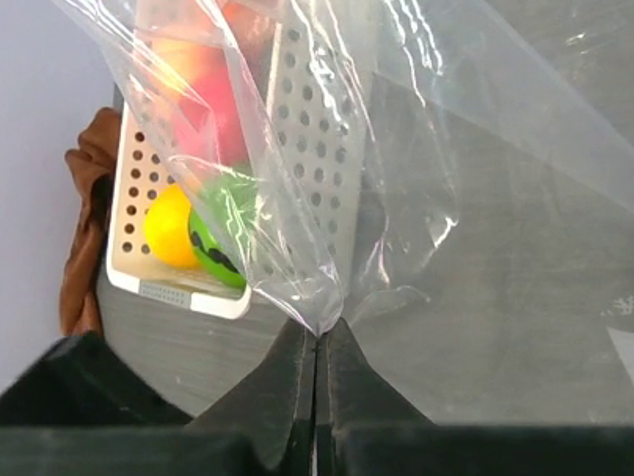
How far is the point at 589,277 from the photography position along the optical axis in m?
0.281

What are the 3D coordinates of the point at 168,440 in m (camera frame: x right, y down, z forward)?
(-0.008, 0.011, 0.034)

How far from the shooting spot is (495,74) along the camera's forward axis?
323mm

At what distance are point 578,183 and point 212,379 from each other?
0.339 m

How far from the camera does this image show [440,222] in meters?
0.334

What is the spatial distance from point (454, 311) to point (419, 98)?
118mm

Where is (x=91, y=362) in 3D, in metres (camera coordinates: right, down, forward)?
(-0.084, 0.046, 0.229)

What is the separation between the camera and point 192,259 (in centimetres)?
45.7

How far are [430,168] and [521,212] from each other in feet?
0.185

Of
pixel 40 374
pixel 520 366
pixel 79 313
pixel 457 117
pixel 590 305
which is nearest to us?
pixel 40 374

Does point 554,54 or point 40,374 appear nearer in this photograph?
point 40,374

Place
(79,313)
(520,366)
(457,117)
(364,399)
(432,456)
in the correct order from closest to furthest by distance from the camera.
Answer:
(432,456) < (364,399) < (520,366) < (457,117) < (79,313)

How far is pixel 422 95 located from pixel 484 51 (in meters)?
0.039

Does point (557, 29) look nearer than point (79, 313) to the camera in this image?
Yes

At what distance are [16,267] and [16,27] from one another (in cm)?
28.0

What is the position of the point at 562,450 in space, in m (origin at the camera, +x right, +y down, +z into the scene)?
(0.013, 0.011, 0.033)

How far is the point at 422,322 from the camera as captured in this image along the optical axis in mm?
340

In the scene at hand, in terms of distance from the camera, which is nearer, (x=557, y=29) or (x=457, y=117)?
(x=557, y=29)

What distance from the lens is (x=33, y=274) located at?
29.02 inches

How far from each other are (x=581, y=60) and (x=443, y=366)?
169 millimetres

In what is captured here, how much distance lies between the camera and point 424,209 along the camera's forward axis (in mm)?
338

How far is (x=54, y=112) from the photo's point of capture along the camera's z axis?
2.459ft

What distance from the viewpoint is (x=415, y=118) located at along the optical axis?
1.116ft
